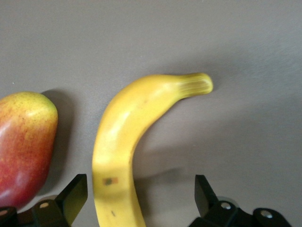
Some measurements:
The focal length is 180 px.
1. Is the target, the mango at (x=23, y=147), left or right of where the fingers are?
Left.
